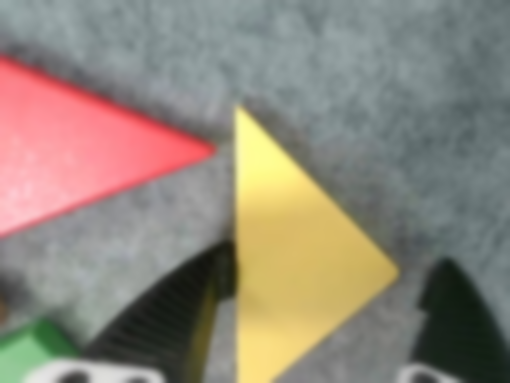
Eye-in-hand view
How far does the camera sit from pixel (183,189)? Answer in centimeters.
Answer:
11.3 centimeters.
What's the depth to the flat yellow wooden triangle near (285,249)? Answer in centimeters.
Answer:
11.3 centimeters.
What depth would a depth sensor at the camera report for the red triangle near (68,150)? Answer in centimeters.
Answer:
10.3 centimeters.
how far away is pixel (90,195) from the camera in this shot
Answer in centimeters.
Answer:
10.7 centimeters.
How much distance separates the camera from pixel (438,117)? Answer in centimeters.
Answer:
11.0 centimeters.
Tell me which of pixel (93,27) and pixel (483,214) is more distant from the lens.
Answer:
Pixel (483,214).
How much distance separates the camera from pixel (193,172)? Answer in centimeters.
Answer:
11.2 centimeters.
